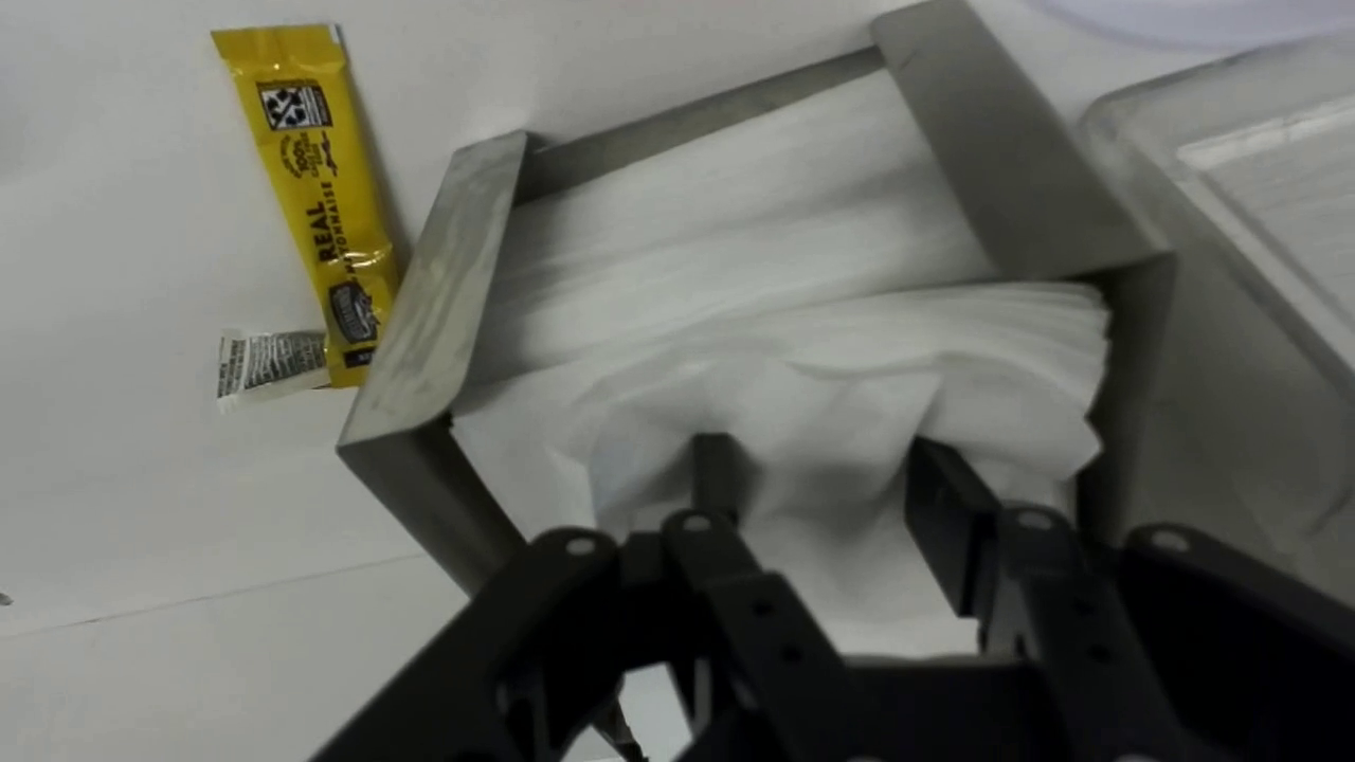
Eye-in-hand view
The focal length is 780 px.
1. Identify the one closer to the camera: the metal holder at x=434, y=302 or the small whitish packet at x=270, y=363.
metal holder
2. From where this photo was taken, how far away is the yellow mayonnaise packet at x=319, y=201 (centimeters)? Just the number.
21.5
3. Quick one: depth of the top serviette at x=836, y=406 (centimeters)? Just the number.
14.7
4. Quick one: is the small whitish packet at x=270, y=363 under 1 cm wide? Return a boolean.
false
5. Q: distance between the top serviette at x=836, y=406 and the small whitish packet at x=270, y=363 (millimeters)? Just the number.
184
